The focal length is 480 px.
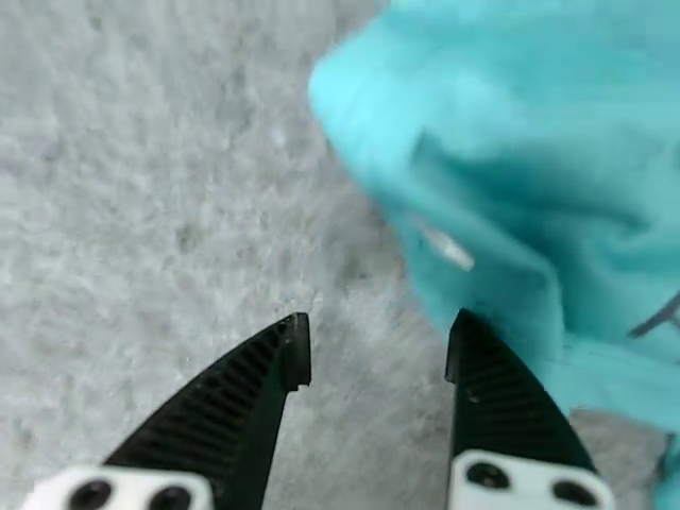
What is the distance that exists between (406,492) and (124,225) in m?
0.14

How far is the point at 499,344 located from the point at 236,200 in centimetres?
7.7

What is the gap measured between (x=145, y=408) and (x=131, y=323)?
1.37 inches

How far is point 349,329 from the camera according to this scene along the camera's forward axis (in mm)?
153

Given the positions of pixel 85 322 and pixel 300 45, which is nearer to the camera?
pixel 300 45

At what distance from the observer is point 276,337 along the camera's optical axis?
0.399 ft

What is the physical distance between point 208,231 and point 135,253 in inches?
0.90

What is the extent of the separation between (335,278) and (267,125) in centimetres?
4.9

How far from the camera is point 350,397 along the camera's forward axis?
16.5cm

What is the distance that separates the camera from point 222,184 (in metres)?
0.13

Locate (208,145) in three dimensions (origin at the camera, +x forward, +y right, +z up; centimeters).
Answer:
(12.6, -3.1, 2.7)

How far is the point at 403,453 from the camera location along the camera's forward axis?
0.18 metres

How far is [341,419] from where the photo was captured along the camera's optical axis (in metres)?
0.17

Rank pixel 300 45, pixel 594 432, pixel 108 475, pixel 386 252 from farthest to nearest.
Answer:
pixel 594 432 → pixel 386 252 → pixel 300 45 → pixel 108 475

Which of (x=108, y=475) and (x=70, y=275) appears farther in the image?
(x=70, y=275)

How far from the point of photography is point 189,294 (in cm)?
14.6

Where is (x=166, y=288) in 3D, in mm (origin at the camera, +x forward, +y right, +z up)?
(145, -48, -12)

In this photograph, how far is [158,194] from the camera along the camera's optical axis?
13.3 centimetres

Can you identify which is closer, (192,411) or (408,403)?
(192,411)

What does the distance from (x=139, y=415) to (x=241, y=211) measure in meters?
0.09

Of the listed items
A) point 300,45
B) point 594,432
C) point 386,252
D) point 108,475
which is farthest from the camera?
point 594,432

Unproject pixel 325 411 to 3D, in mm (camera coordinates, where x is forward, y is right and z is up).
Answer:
(167, 0, -56)

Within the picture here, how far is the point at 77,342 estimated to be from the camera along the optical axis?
0.15m
